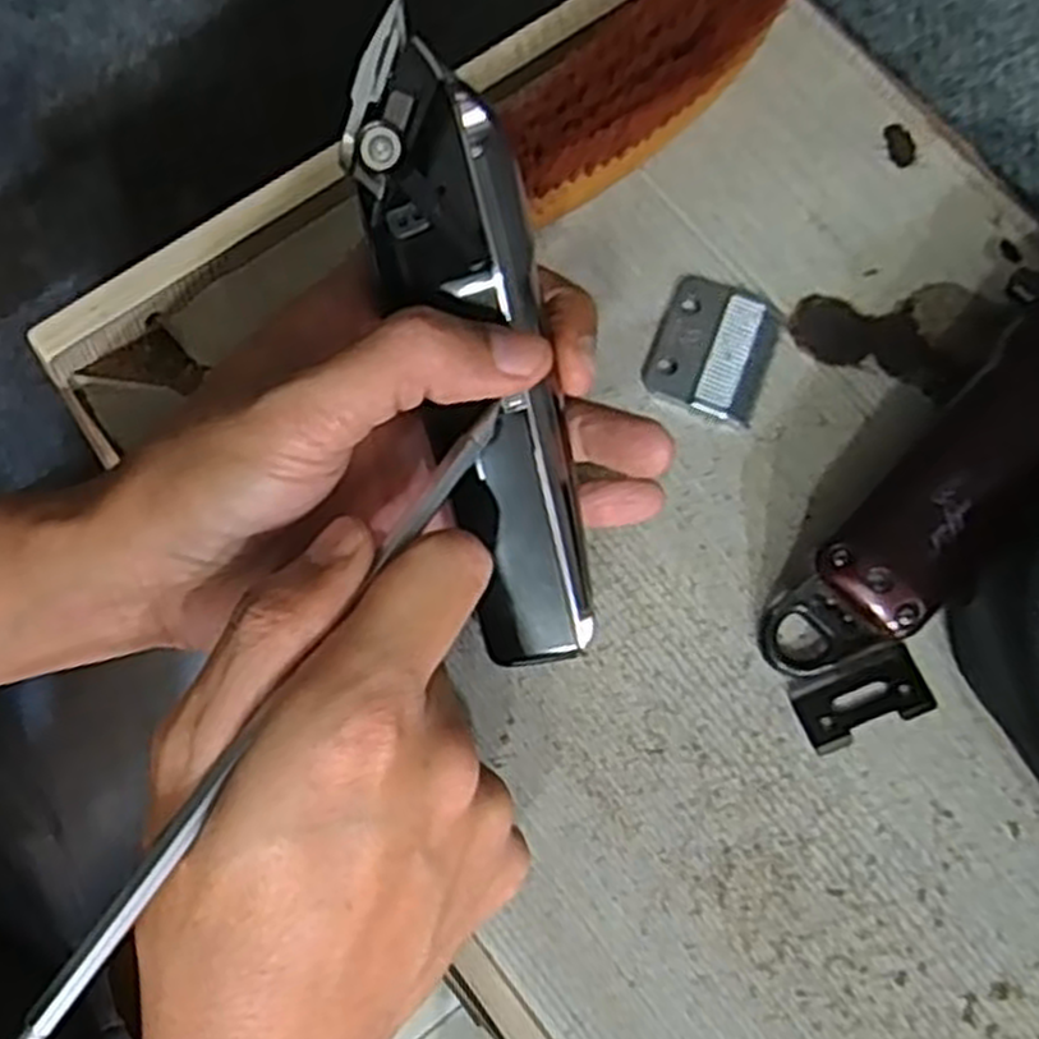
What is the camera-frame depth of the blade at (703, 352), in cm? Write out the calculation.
Edges: (736, 287), (688, 412)
Physical span across the view: about 4.5 cm
Span in pixels = sqrt((736 - 688)^2 + (412 - 287)^2) = 134 px
Focal length: about 1000 px
Depth = focal length * physical span / span in pixels = 1000 * 4.5 / 134 = 33.6 cm
